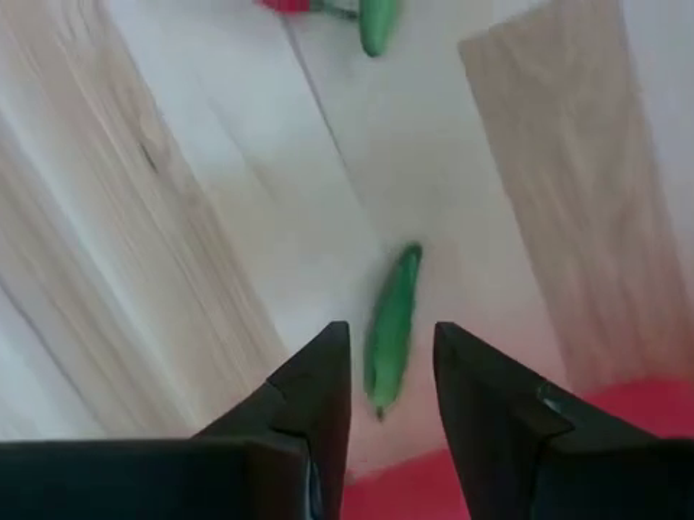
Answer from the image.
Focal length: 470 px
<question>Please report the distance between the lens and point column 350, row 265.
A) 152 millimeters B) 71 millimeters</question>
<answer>A</answer>
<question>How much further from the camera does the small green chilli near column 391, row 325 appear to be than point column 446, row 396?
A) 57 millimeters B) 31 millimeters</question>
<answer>A</answer>
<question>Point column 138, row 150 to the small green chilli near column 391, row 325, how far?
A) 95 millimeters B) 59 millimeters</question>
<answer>A</answer>
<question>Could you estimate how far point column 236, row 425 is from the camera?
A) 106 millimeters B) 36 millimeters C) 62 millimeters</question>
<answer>C</answer>
